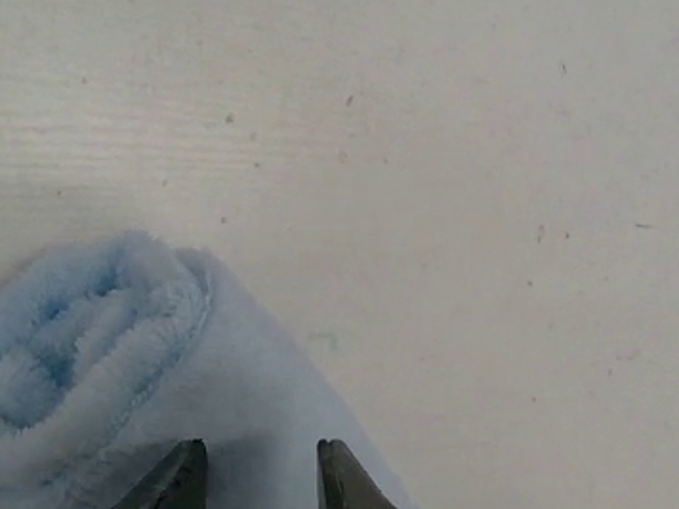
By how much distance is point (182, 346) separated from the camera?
173 mm

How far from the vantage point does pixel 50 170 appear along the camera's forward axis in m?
0.204

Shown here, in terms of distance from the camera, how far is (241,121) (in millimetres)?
233

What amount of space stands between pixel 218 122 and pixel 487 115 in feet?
0.354

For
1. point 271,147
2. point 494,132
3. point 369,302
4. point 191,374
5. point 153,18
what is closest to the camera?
point 191,374

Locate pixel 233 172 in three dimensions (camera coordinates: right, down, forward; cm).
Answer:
(-3.3, -2.5, 23.2)

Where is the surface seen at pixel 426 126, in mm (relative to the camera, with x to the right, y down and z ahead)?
(30, -45, 271)

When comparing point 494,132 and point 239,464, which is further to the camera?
point 494,132

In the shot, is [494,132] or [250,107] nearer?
[250,107]

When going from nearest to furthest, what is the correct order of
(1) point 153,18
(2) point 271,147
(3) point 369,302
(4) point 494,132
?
(1) point 153,18, (2) point 271,147, (3) point 369,302, (4) point 494,132

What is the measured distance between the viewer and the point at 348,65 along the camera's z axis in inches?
9.94

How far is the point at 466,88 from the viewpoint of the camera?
0.917 ft

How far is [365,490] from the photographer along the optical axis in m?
0.110

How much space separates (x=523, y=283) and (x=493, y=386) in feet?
0.140

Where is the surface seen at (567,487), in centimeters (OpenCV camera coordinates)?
(9.9, 10.2, 32.1)

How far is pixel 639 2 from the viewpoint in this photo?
1.070 feet

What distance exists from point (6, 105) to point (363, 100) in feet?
0.372

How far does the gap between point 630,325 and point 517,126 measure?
110mm

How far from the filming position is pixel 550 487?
0.315 m

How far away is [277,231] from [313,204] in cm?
1.6

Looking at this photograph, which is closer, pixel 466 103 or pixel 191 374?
pixel 191 374

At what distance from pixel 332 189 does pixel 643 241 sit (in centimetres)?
16.2

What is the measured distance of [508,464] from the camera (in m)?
0.301
